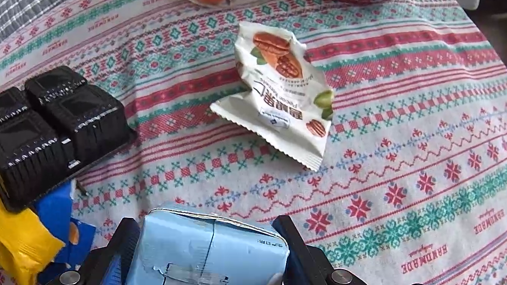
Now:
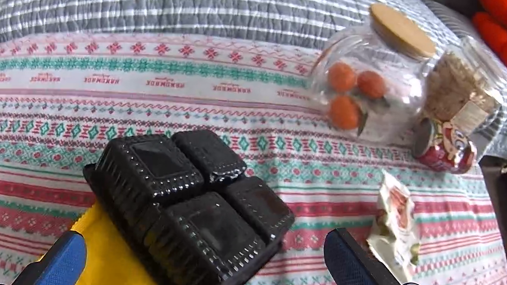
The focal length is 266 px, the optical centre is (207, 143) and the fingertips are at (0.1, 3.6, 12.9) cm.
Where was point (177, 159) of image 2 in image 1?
[15, 97]
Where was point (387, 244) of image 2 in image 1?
[242, 100]
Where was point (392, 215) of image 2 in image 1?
[266, 67]
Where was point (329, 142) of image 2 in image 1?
[194, 23]
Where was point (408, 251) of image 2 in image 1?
[311, 104]
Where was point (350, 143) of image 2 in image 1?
[224, 13]
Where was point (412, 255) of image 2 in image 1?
[321, 109]
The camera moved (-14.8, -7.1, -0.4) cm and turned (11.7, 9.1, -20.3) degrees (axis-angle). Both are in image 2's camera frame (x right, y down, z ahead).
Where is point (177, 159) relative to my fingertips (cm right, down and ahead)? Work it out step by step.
Match in image 1: (15, 97)
Lens distortion: too large to triangulate
Estimated depth: about 15.2 cm
Right of the camera = (x - centre x) * depth / focal length = (177 - 207) * 15.2 / 266 = -1.7 cm
Down from the camera = (y - centre y) * depth / focal length = (159 - 143) * 15.2 / 266 = 0.9 cm
From the fingertips = (right, down, depth) - fingertips = (-1.7, 0.9, 15.2) - (0.1, 3.6, 12.9) = (-1.8, -2.7, 2.3) cm
Would closing now pinch that exact spot? no
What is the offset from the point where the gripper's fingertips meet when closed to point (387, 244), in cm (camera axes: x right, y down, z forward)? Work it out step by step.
Match in image 1: (242, 100)
Lens distortion: too large to triangulate
Estimated depth: about 16.5 cm
Right of the camera: about 14.2 cm
Down from the camera: about 8.0 cm
From the fingertips = (right, down, depth) - fingertips = (14.2, 8.0, 16.5) - (0.1, 3.6, 12.9) = (14.1, 4.4, 3.6) cm
Would closing now pinch that exact spot? no
